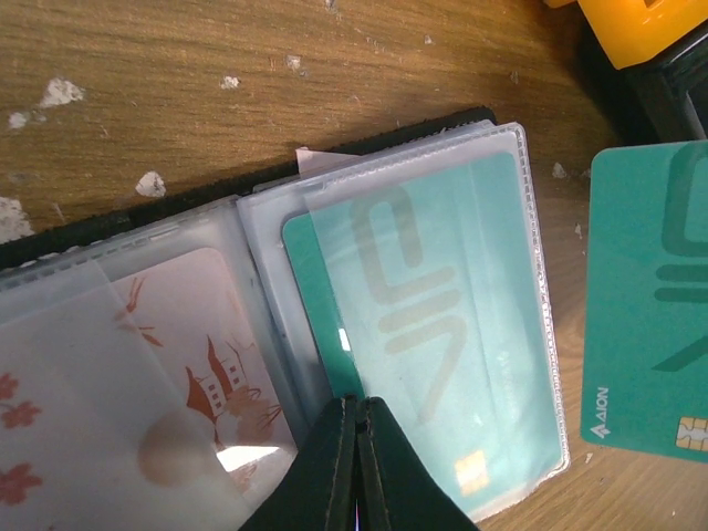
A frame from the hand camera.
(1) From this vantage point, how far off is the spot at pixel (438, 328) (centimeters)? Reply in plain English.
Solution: The spot at pixel (438, 328) has a depth from the camera of 10.0 cm.
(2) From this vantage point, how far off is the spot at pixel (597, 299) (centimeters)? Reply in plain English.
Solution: The spot at pixel (597, 299) has a depth from the camera of 10.5 cm.
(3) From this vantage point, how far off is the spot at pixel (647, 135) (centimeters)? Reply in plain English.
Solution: The spot at pixel (647, 135) has a depth from the camera of 15.2 cm.
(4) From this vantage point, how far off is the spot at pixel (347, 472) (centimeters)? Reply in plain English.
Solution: The spot at pixel (347, 472) has a depth from the camera of 6.6 cm.
